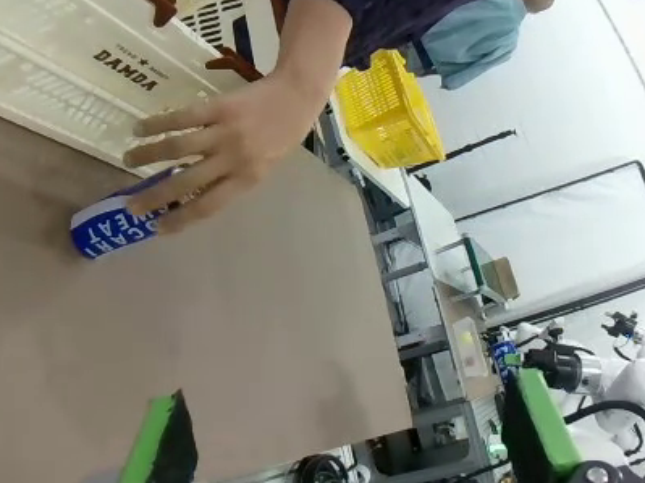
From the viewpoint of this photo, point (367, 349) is 45.9 in away.
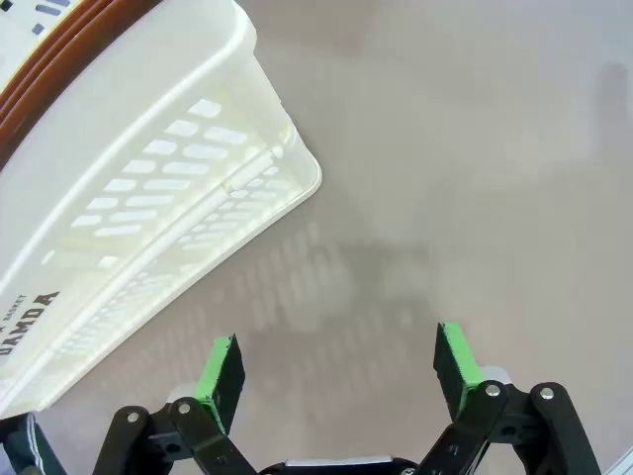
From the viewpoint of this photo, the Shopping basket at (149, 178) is 4.8 in away.
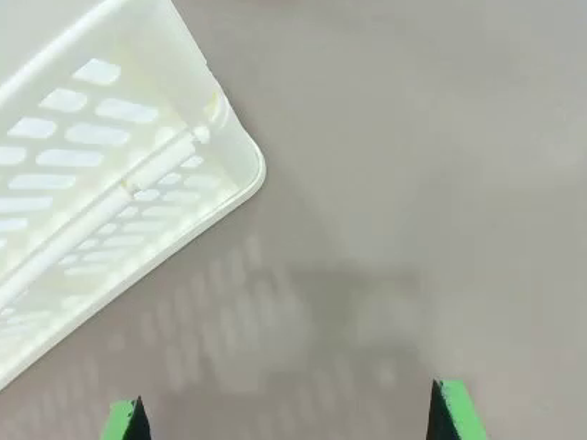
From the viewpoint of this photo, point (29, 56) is 3.5 in away.
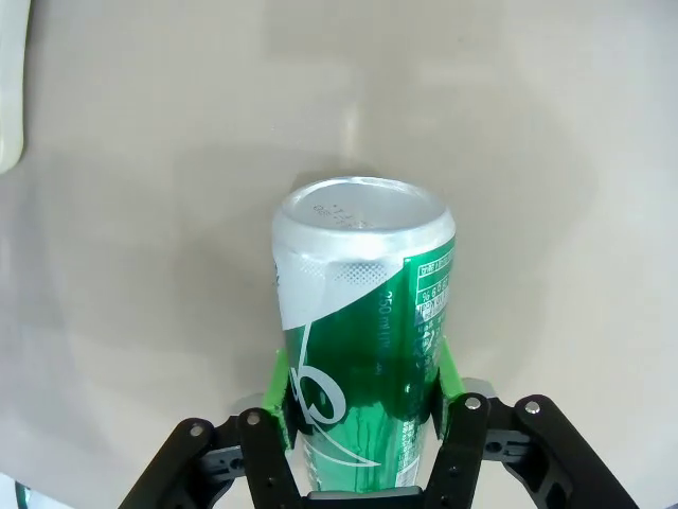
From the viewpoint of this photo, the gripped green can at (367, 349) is 3.8 in away.
